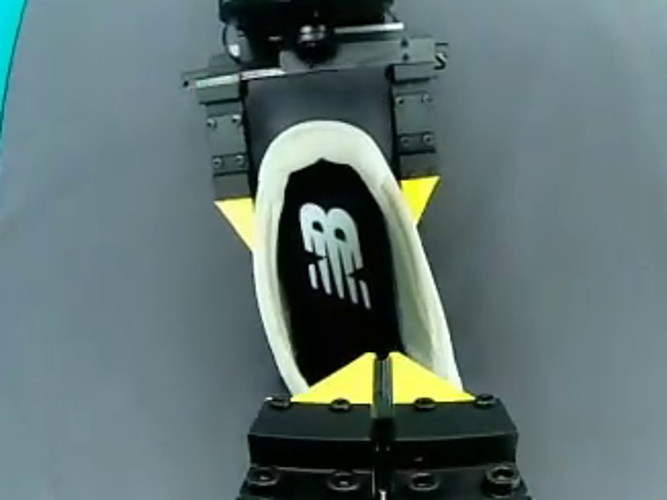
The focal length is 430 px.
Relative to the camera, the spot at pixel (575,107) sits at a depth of 27.2 cm.
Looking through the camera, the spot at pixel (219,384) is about 26.1 cm away.
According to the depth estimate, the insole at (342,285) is 23.1 cm from the camera.
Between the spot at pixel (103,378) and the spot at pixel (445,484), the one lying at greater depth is the spot at pixel (103,378).
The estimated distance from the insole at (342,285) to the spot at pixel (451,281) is 7.5 cm.
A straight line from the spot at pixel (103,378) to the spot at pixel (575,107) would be 39.3 cm long.
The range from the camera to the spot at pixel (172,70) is 28.5 cm.
